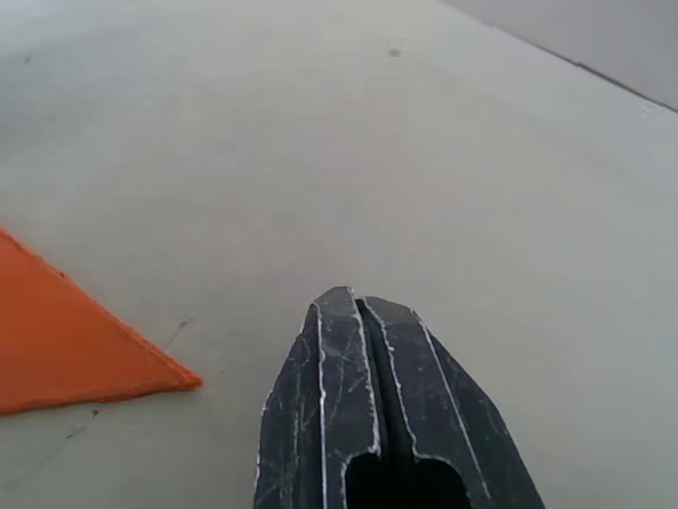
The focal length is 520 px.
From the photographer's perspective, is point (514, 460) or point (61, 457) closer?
point (514, 460)

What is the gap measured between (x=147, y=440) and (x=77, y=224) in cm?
6.1

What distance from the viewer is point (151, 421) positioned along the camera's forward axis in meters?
0.097

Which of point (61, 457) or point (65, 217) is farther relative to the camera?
point (65, 217)

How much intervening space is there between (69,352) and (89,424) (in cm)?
1.7

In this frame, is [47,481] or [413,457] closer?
[413,457]

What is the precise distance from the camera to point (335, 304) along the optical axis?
0.086 metres

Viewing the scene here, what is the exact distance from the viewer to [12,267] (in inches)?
4.59

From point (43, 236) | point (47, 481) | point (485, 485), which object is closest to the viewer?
point (485, 485)

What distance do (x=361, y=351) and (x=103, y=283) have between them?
0.240 ft

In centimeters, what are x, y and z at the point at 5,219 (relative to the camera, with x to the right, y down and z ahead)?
(-8.3, -0.9, 12.6)

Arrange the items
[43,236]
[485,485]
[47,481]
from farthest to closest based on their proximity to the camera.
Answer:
[43,236]
[47,481]
[485,485]

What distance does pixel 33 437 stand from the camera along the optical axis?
0.093m

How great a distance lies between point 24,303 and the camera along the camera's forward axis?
0.364 feet

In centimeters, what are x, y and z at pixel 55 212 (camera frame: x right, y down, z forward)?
(-7.2, -1.1, 13.0)

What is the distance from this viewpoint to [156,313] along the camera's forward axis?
114mm

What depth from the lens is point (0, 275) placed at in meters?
0.115

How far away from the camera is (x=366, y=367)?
68mm

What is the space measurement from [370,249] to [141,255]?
0.057 meters

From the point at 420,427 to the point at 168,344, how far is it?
0.218ft

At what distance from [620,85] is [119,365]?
22.5cm

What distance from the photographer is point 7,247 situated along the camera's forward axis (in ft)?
0.394

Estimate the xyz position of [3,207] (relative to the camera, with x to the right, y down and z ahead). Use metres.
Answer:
(-0.085, -0.012, 0.128)
